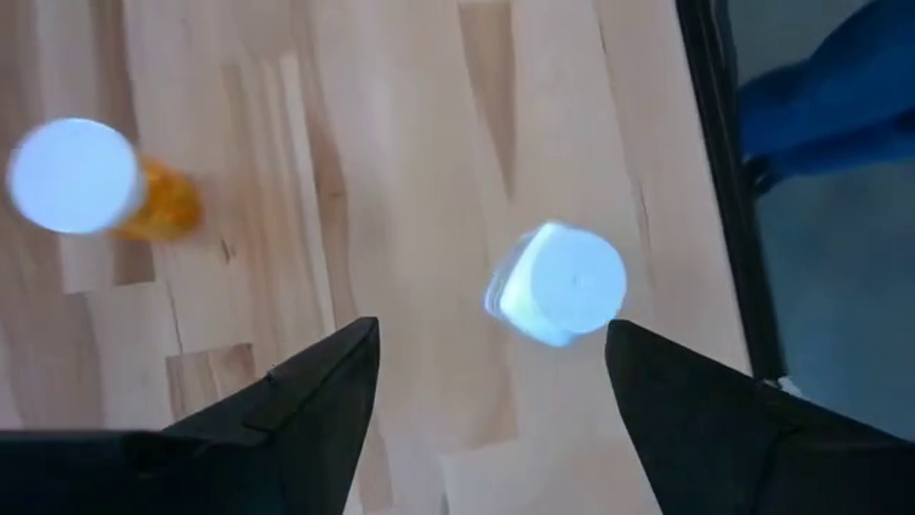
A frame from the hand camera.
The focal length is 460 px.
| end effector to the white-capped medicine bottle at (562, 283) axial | 6 cm |
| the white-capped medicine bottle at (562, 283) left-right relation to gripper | right |
